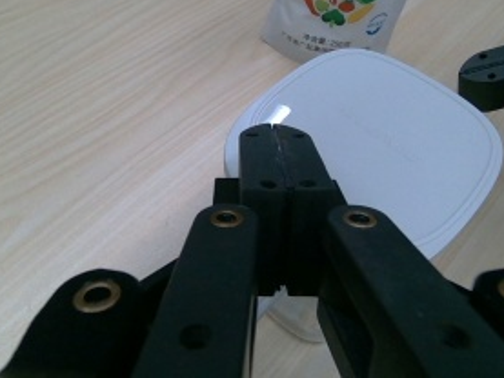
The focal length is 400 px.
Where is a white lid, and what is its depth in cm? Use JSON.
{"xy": [410, 146], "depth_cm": 11.5}
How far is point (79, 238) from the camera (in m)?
0.22
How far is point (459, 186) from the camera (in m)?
0.10
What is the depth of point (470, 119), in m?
0.13
